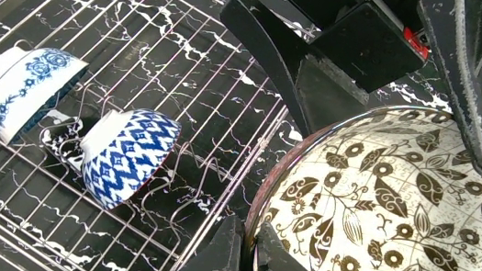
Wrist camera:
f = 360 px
Is a finger opening of 7 cm wide enough for the round ceramic bowl at pixel (129, 143)?
=> no
In the image, is the round ceramic bowl at pixel (129, 143) down or up with respect to the dish rack at pixel (150, 36)?
=> down
To get the round ceramic bowl at pixel (129, 143) over to the dish rack at pixel (150, 36), would it have to move closer to the camera or farther from the camera?
=> farther
